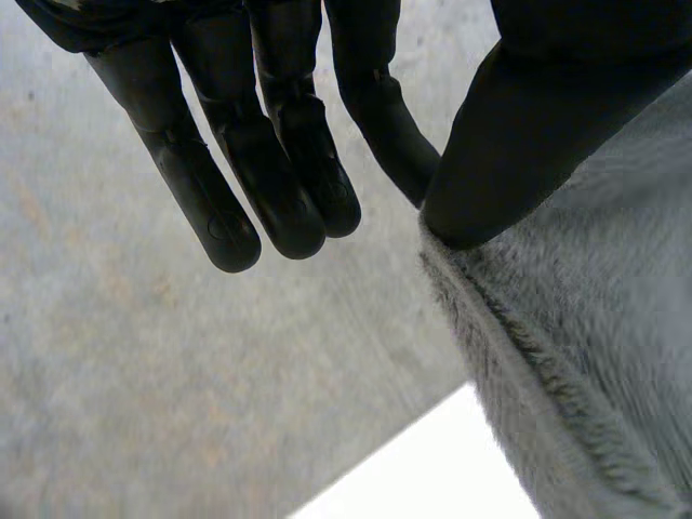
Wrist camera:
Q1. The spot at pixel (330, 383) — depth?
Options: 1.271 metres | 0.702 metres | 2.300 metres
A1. 0.702 metres

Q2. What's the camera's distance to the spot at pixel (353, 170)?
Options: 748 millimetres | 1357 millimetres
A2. 748 millimetres

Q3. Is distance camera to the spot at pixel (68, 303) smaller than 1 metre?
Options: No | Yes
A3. Yes

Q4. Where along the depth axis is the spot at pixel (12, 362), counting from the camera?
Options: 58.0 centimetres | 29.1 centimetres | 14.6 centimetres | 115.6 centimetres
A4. 58.0 centimetres

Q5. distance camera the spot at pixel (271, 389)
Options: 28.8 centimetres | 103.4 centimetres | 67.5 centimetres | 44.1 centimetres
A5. 67.5 centimetres

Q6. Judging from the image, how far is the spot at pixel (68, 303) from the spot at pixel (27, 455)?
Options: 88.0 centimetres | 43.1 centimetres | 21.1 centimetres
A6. 21.1 centimetres

